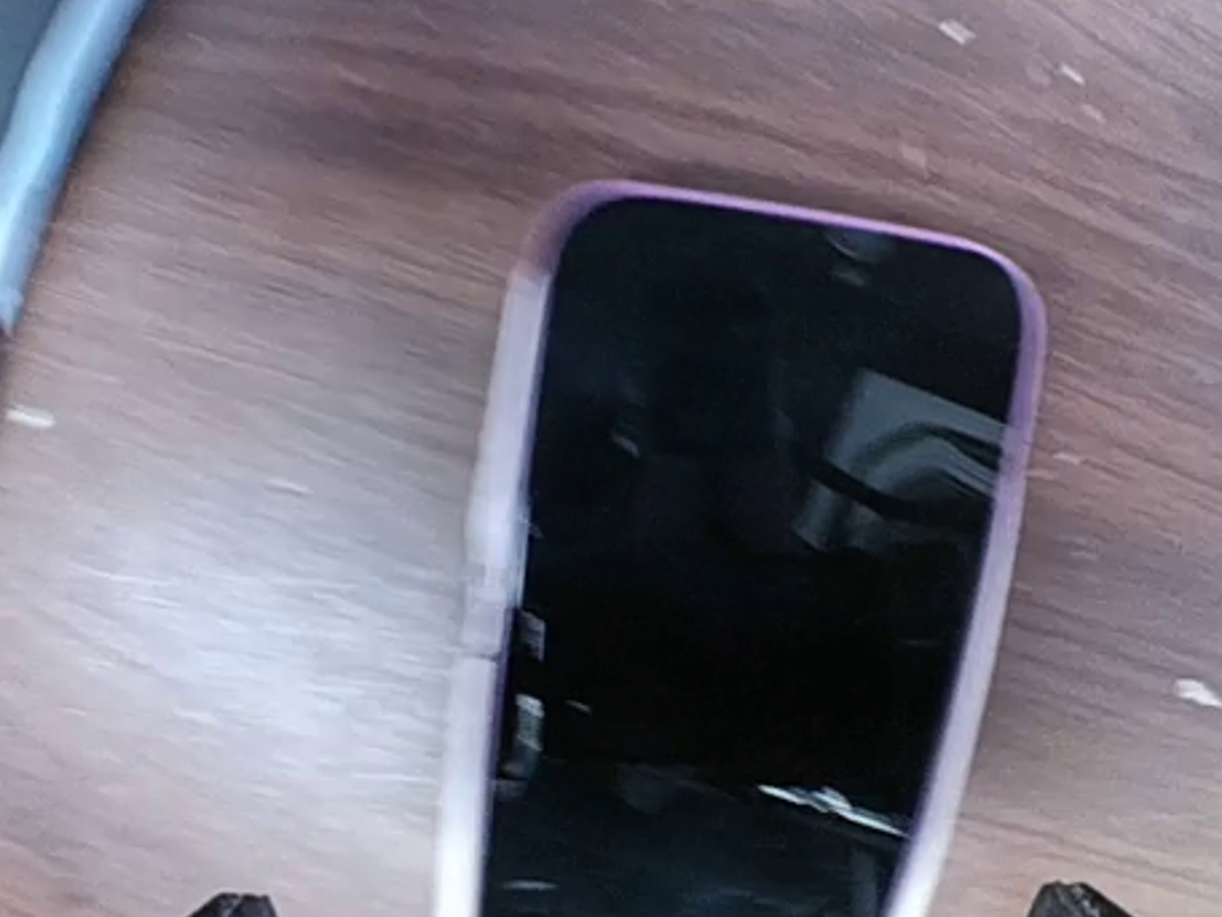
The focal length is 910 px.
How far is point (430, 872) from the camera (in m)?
0.149
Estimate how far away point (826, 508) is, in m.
0.134
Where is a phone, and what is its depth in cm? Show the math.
Position in the image: (746, 513)
Opposite edges: (464, 612), (985, 699)
Apparent span = √((985 - 464)² + (699 - 612)²) = 528 px
Real span ≈ 8.5 cm
Distance = focal length × real span / apparent span = 910 × 8.5 / 528 = 14.6 cm
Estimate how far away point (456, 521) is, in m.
0.145
